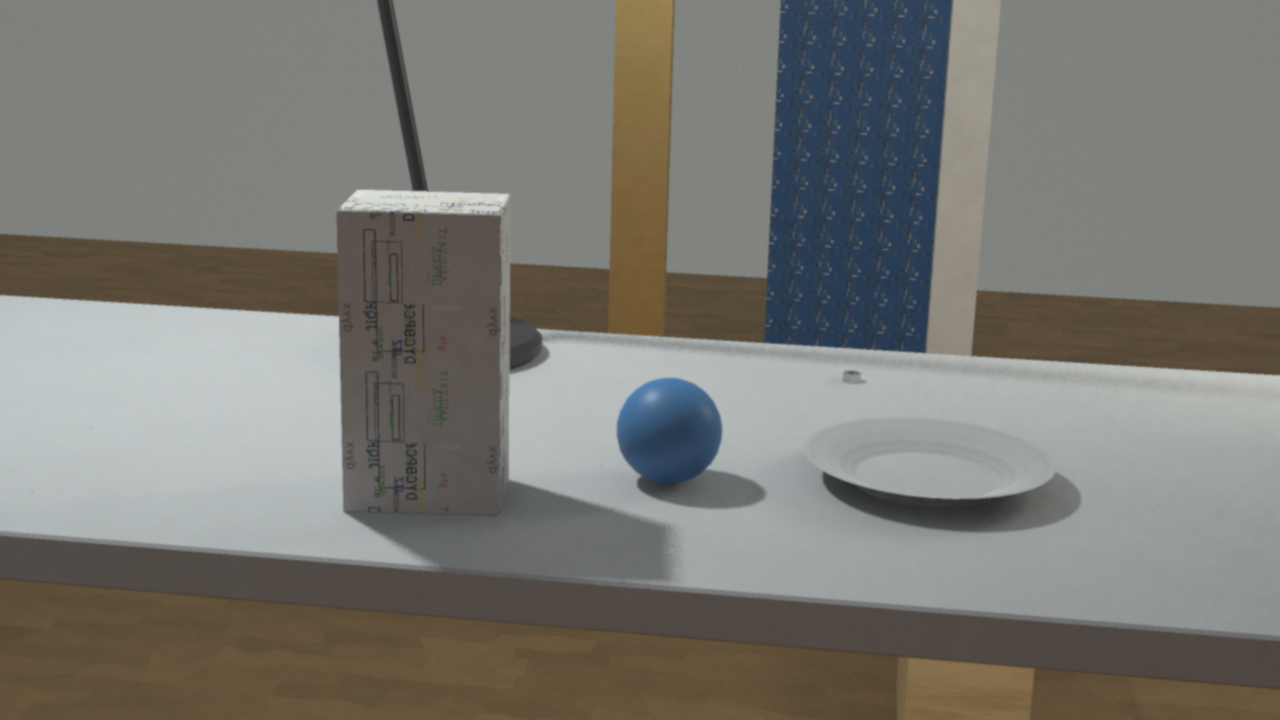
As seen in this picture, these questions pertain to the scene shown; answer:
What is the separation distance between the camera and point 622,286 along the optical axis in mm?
3558

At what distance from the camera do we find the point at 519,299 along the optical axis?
17.452ft

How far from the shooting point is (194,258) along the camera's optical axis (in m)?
5.76

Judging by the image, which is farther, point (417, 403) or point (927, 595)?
point (417, 403)

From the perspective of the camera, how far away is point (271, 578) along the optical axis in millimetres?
931

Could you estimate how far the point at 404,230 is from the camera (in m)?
0.95

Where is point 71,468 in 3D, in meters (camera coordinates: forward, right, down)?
(1.052, -0.358, 0.068)

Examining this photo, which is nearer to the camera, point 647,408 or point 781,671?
point 647,408

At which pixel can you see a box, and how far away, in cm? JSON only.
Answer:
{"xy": [424, 351], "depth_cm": 96.5}

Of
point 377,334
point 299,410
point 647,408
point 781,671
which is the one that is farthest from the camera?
point 781,671

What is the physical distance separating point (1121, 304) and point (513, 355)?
4516 millimetres

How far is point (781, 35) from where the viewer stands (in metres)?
4.03

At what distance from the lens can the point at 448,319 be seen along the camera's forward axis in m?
0.96

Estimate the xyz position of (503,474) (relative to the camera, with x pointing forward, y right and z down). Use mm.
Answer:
(1013, -83, 69)

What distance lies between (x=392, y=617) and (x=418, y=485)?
2067 millimetres

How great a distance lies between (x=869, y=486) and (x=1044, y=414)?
0.873 ft

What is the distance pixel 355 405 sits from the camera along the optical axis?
0.97 m

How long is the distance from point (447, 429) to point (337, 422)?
0.20 metres
